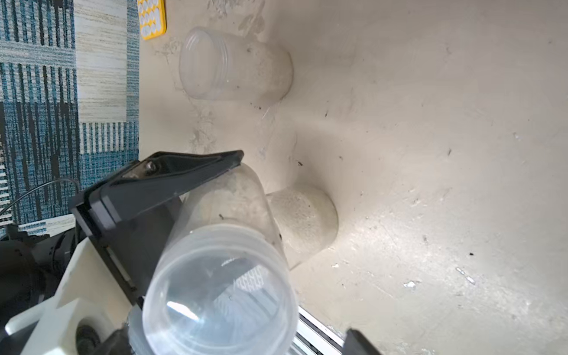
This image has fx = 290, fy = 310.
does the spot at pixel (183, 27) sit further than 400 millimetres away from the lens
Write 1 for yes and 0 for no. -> 1
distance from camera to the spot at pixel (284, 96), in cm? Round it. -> The camera is 38 centimetres from the spot at pixel (284, 96).
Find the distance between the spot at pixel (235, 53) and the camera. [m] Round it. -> Approximately 0.29 metres.
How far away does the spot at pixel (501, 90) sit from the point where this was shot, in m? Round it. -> Close to 0.26 metres.
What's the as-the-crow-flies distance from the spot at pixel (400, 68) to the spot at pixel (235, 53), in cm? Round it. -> Around 16 centimetres.
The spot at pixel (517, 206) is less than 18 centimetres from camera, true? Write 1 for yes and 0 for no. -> 0
